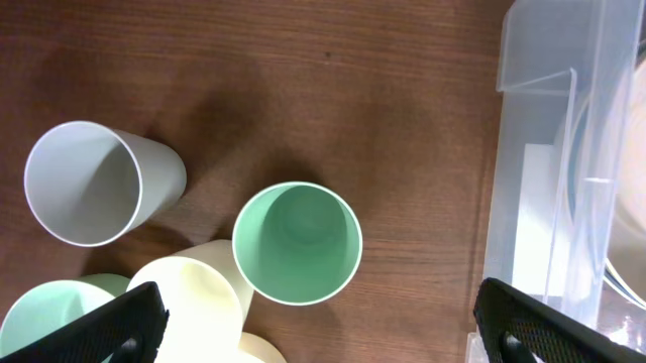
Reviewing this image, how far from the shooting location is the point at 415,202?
27.6 centimetres

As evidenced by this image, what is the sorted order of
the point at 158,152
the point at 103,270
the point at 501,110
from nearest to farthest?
the point at 158,152
the point at 501,110
the point at 103,270

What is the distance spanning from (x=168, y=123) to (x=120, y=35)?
0.09 meters

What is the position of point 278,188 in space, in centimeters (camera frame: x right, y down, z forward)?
(-2.8, 0.3, 20.3)

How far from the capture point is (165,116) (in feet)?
0.92

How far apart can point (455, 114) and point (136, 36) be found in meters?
0.28

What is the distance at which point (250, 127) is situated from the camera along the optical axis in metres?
0.28

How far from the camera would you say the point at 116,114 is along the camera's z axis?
0.28 m

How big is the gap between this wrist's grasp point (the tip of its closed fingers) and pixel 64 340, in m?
0.06

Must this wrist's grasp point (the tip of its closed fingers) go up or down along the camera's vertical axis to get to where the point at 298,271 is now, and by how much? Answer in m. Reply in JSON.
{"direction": "down", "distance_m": 0.031}

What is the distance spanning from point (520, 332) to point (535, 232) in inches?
9.25

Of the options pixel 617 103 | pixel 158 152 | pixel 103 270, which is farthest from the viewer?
pixel 103 270

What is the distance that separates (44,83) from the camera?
0.28 meters

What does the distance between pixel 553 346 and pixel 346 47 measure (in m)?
0.25

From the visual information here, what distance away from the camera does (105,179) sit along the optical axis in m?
0.26

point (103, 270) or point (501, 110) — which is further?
point (103, 270)

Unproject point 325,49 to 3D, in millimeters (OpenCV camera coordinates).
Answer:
(1, -109, 269)

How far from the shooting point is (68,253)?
0.971 feet

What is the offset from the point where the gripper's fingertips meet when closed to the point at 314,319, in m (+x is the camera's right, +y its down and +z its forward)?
(-0.008, 0.087, 0.194)

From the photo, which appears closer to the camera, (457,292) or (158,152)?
(158,152)

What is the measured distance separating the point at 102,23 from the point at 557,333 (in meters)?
0.36

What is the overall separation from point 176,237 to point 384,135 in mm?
201

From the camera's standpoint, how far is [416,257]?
27.9 cm

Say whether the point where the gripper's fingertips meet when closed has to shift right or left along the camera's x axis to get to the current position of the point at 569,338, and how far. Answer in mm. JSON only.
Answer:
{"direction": "right", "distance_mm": 48}

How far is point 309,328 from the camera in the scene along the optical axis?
290 mm

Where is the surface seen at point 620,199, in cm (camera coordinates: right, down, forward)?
(22.2, 1.2, 24.3)
